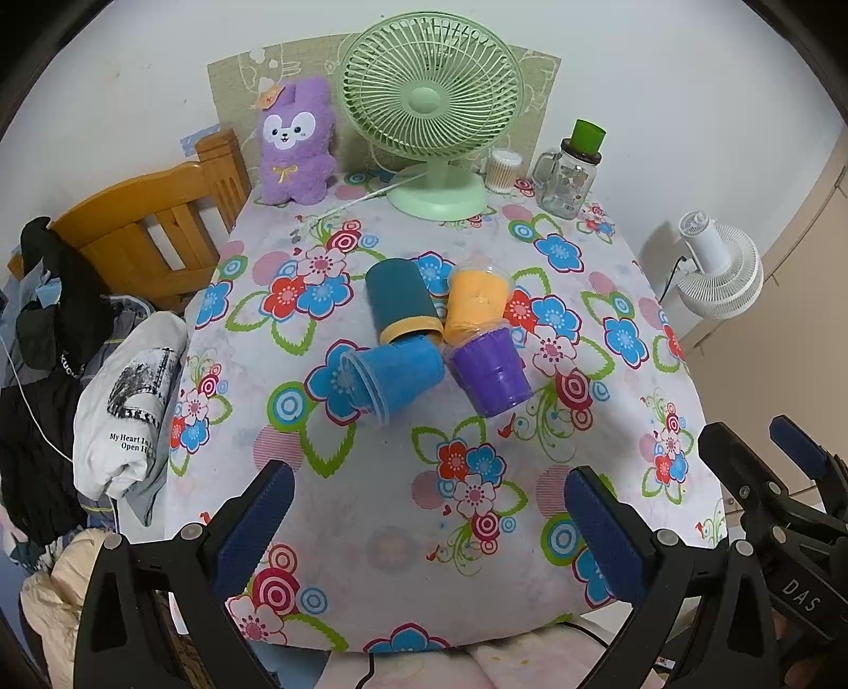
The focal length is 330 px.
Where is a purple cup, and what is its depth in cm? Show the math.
Position in the image: (493, 374)
Edge pixels: (473, 338), (509, 409)
Size in the image = √((509 − 473)² + (409 − 338)²) = 80 px
Real size ≈ 7.3 cm
Depth = focal length × real size / size in the image = 330 × 7.3 / 80 = 30.1 cm
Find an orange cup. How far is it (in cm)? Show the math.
Position in the image: (477, 302)
Edge pixels: (448, 297), (506, 303)
Size in the image = √((506 − 448)² + (303 − 297)²) = 58 px
Real size ≈ 6.3 cm
Depth = focal length × real size / size in the image = 330 × 6.3 / 58 = 35.8 cm
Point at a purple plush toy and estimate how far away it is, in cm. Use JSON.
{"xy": [297, 143], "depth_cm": 38.7}
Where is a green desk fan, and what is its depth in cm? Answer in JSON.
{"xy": [432, 112], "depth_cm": 28.1}
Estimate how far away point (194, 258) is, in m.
0.598
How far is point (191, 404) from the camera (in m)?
0.311
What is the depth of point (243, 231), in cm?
44.5
